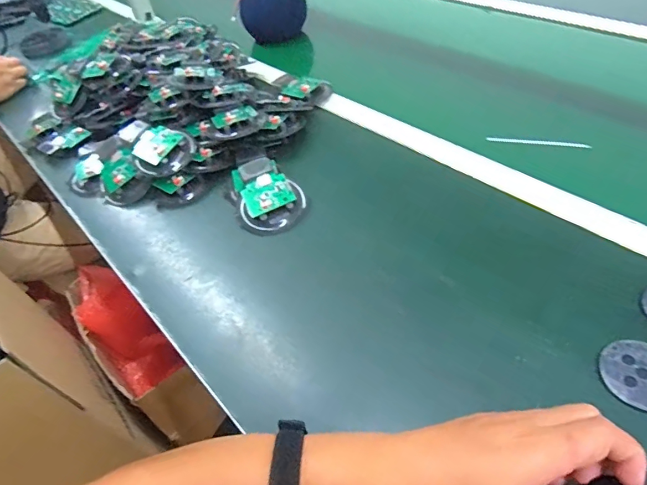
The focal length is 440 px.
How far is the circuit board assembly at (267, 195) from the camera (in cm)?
57.1
